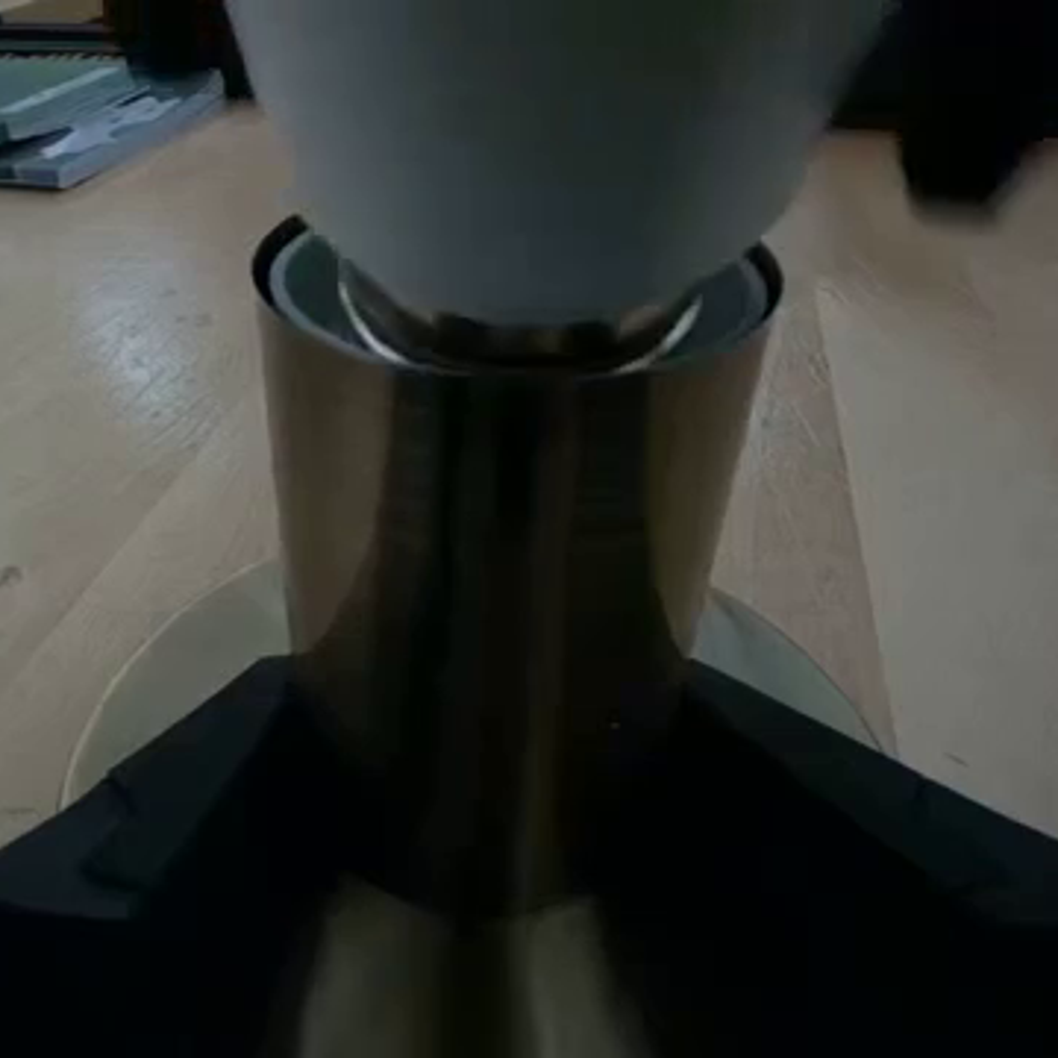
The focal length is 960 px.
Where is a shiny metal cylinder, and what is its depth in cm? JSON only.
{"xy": [498, 489], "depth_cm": 6.8}
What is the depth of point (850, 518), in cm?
17.2
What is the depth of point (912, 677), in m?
0.141
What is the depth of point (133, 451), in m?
0.199
